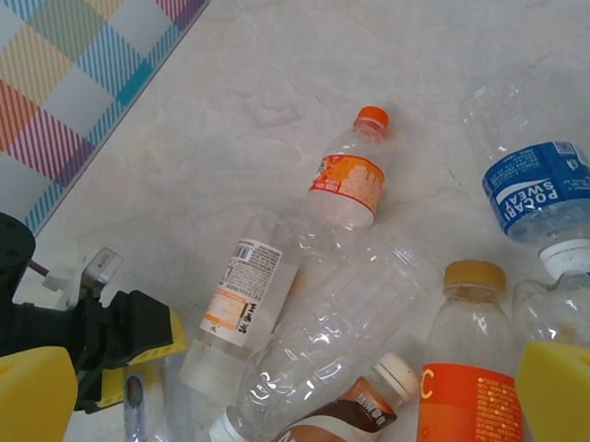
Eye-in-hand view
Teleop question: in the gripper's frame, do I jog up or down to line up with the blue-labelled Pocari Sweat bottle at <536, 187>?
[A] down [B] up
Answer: [A]
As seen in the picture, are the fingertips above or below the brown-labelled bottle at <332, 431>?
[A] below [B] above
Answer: [B]
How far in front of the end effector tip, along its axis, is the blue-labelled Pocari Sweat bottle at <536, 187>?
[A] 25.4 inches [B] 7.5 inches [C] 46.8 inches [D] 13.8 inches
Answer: [B]
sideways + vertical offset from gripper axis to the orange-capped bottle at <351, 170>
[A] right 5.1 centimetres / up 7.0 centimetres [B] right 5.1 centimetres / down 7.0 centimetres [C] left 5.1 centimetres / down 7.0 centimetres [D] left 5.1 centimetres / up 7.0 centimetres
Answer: [B]
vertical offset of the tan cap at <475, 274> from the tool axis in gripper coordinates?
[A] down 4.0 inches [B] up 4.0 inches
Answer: [A]
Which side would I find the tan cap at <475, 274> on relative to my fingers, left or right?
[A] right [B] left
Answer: [A]
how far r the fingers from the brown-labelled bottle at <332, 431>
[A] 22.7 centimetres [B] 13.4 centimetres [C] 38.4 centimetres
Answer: [A]
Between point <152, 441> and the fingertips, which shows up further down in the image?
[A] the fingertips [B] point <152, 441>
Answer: [B]
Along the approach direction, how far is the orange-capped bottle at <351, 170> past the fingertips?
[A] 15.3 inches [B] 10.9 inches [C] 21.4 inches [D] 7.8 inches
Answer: [B]
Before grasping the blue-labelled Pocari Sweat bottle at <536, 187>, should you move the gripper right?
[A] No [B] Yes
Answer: [B]
